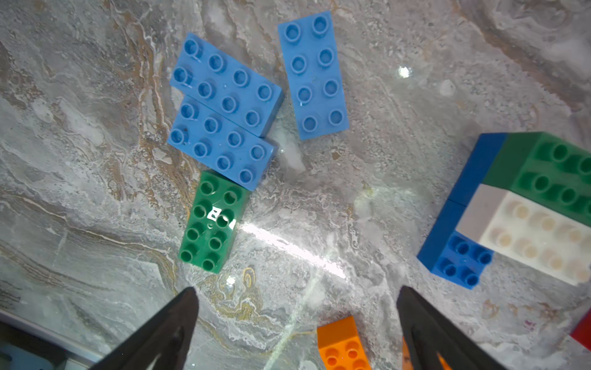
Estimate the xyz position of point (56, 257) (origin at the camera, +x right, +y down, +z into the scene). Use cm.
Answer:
(-20.0, 6.0, 17.3)

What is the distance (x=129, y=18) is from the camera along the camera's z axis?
140mm

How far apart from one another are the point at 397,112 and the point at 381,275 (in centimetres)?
11.6

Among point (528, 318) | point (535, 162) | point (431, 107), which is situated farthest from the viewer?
point (528, 318)

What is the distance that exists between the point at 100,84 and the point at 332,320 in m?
0.245

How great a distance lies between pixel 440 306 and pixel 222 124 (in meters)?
0.211

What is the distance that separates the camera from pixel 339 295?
170mm

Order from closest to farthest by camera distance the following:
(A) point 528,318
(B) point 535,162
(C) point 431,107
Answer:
(B) point 535,162 < (C) point 431,107 < (A) point 528,318

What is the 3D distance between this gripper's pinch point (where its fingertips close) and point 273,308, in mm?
94

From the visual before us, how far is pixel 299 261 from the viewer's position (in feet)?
0.544

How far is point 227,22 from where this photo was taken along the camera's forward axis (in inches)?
5.46

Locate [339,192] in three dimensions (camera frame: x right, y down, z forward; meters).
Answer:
(0.033, 0.008, 0.156)

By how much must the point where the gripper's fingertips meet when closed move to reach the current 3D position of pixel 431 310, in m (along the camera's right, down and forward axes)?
(0.048, -0.007, -0.021)

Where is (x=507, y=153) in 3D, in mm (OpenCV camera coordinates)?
(125, -15, 122)

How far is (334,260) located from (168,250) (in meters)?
0.134

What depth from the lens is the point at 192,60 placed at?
0.125 m

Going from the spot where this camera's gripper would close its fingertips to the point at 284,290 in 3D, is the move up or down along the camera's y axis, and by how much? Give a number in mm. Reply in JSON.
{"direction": "down", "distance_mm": 33}

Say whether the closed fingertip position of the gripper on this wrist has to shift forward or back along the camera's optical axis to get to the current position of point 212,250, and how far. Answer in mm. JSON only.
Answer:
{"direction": "forward", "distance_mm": 45}

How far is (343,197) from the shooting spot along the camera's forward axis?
156 mm

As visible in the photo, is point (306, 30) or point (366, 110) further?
point (366, 110)

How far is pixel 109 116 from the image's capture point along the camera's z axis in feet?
0.498

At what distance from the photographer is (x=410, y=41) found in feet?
0.449

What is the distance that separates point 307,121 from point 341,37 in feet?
0.197

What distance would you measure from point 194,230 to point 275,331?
108 millimetres

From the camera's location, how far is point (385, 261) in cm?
16.3

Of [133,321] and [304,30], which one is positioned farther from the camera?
[133,321]
